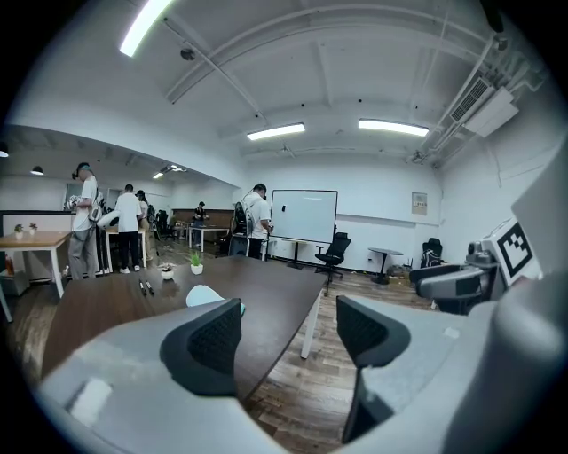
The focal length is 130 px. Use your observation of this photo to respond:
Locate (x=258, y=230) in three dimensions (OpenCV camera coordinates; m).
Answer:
(-0.422, -0.022, 1.879)

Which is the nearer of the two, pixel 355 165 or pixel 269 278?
pixel 269 278

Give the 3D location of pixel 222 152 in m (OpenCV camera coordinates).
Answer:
(-1.772, -2.121, 3.083)

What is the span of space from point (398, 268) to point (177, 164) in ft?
17.821

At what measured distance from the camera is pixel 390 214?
272.3cm

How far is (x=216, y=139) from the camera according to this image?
2.801 meters

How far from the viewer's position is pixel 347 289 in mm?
2209

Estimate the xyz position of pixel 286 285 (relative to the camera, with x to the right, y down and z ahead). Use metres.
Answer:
(-0.011, 0.282, 0.665)

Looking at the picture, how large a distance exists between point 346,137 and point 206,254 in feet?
15.149

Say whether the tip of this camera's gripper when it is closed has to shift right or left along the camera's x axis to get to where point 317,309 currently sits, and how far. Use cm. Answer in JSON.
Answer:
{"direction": "right", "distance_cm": 19.1}

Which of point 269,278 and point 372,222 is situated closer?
point 269,278

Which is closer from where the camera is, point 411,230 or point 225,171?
point 411,230

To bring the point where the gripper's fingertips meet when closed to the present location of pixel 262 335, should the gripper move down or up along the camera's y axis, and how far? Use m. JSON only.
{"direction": "down", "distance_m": 0.240}

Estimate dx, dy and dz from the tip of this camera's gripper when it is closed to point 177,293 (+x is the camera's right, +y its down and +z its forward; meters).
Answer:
(-0.460, 0.197, 0.314)

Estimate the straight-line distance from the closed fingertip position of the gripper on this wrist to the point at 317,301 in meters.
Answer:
0.863

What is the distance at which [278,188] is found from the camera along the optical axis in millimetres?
3646

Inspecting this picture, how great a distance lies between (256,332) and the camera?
32.9 cm

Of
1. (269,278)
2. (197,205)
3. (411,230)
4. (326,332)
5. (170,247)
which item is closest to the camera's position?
(269,278)

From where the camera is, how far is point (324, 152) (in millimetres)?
3090

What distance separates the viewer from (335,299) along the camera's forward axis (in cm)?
185.9

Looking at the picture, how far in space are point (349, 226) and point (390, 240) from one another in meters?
1.065

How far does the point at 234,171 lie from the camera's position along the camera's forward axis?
3.621m

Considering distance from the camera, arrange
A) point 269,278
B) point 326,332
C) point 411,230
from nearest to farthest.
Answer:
point 269,278, point 326,332, point 411,230

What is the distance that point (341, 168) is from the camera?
3.077 m

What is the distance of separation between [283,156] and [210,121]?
2136 millimetres

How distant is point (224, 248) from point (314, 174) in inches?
127.05

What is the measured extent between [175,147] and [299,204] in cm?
278.8
